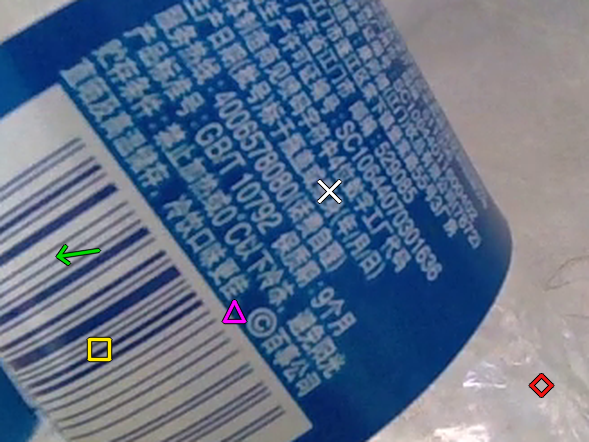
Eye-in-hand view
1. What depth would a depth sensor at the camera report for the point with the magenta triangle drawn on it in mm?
Approximately 63 millimetres.
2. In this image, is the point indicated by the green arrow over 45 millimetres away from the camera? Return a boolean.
True
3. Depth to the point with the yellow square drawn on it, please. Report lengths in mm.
64 millimetres.
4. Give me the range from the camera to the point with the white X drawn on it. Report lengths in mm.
The camera is 66 millimetres from the point with the white X drawn on it.
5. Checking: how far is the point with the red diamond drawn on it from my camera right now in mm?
Around 78 millimetres.
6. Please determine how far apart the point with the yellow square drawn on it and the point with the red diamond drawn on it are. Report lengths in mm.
Estimated: 47 millimetres.
